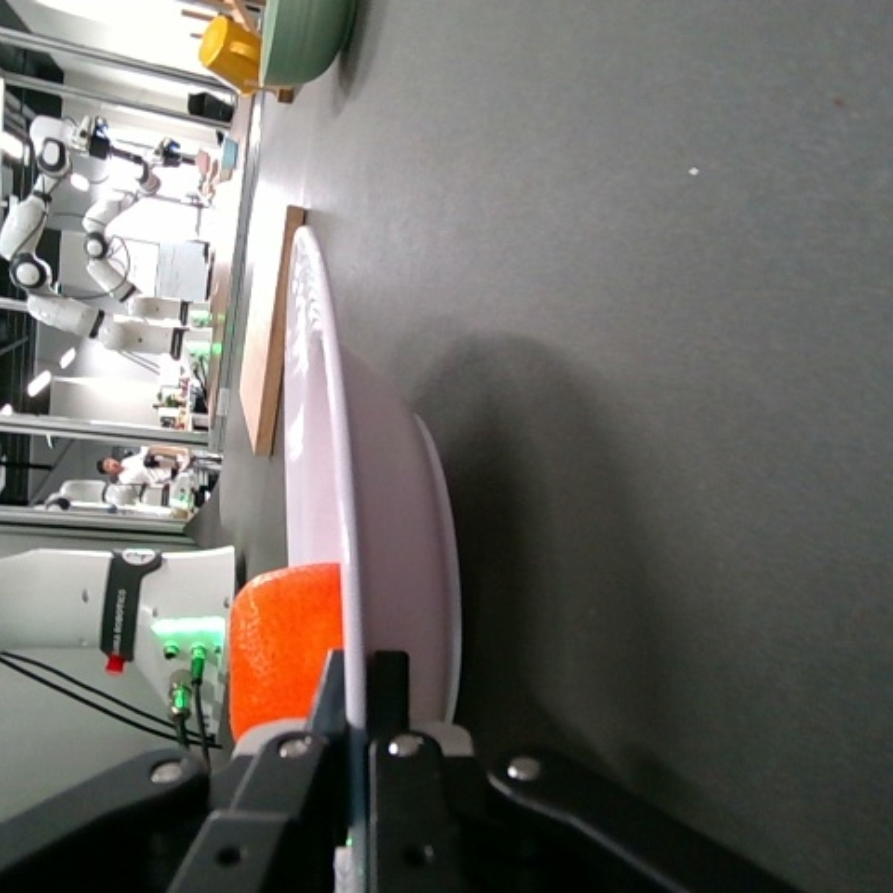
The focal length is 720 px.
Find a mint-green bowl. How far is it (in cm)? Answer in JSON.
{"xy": [306, 32], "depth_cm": 50.0}
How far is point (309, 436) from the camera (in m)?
0.306
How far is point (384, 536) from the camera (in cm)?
15.9
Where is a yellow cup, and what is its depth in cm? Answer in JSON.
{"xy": [231, 51], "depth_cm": 87.7}
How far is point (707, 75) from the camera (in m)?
0.138
